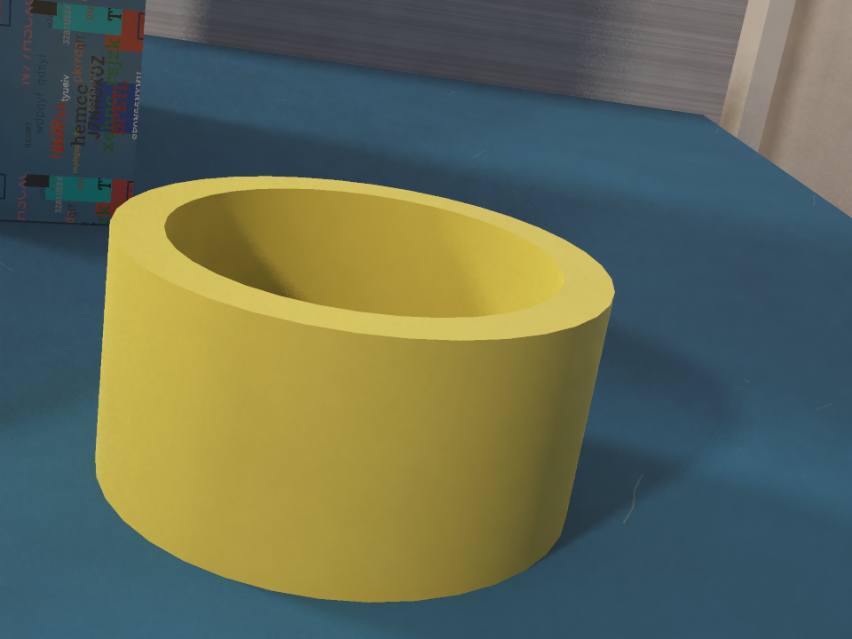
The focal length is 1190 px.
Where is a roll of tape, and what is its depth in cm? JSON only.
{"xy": [342, 398], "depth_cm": 18.7}
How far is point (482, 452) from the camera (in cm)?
19.7
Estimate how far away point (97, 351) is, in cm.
28.0
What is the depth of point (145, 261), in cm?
19.9
